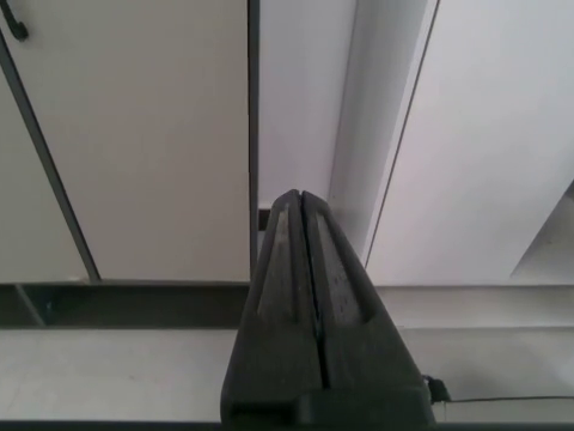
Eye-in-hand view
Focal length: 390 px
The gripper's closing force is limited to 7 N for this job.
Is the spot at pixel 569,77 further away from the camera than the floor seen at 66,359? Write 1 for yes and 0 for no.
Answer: 0
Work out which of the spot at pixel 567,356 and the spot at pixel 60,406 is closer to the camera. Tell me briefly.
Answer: The spot at pixel 60,406.
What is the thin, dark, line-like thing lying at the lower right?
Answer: It looks like a thin cable or wire.
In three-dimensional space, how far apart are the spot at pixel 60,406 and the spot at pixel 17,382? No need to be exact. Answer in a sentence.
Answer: It comes to 0.08 metres.
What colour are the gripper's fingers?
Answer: Black
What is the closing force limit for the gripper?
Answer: 7 N
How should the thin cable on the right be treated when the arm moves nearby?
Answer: Avoid snagging or pulling it
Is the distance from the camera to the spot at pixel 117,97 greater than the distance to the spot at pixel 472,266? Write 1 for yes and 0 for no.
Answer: 0
